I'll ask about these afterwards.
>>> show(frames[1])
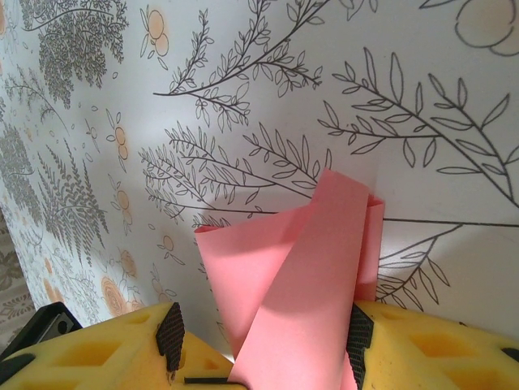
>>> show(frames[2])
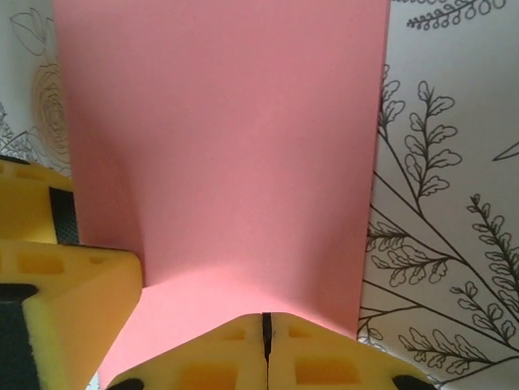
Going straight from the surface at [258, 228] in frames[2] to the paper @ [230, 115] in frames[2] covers 0.030 meters.
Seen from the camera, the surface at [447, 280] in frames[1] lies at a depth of 0.073 meters.
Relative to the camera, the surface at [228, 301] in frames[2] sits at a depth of 0.113 meters.
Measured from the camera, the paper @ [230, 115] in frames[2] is 0.098 meters away.
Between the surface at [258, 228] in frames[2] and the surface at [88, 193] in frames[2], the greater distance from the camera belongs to the surface at [88, 193] in frames[2].
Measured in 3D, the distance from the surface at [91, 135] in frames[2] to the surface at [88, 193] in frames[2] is 0.019 meters.
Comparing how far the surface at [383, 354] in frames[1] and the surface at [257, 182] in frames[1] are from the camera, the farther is the surface at [257, 182] in frames[1].
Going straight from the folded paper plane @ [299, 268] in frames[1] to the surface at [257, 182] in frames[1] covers 0.033 meters.
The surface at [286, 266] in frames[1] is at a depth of 0.086 meters.
